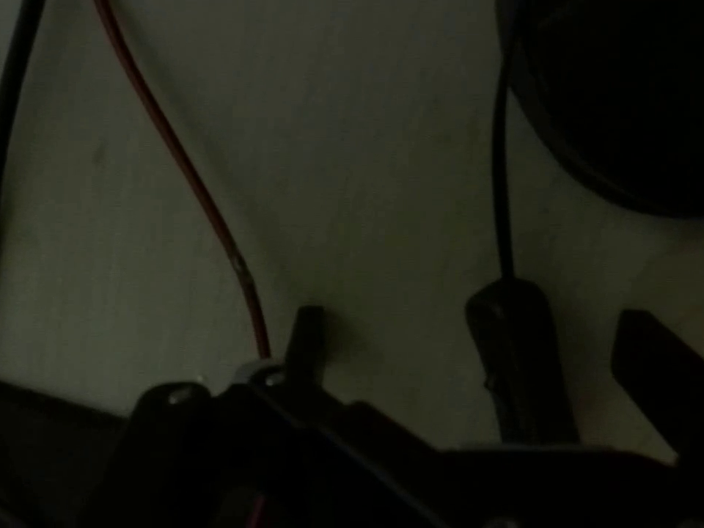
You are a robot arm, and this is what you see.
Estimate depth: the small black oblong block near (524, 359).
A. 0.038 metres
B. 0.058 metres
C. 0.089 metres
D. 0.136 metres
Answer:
D
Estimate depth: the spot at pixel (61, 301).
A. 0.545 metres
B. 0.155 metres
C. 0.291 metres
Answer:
B
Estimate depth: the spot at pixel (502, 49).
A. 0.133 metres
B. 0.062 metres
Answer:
A
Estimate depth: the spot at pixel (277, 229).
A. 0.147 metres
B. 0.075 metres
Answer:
A
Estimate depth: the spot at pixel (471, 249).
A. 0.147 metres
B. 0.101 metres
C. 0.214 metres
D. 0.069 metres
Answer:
A
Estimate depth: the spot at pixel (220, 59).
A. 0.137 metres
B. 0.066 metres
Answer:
A
